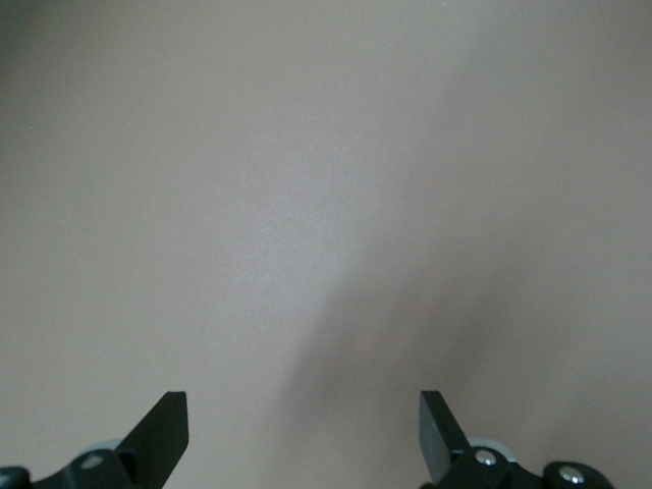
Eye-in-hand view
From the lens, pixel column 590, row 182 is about 314 millimetres away.
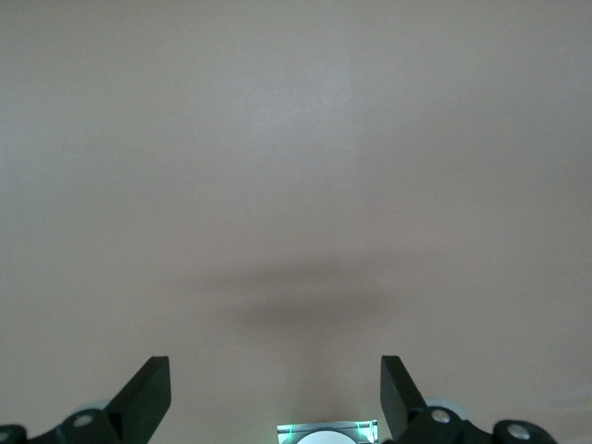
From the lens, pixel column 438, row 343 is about 654 millimetres away.
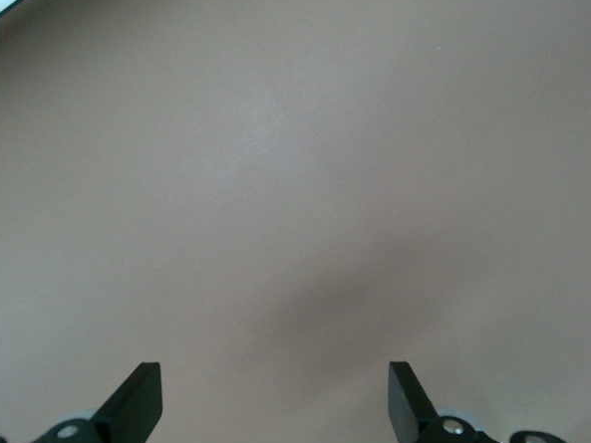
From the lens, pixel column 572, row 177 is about 533 millimetres away.
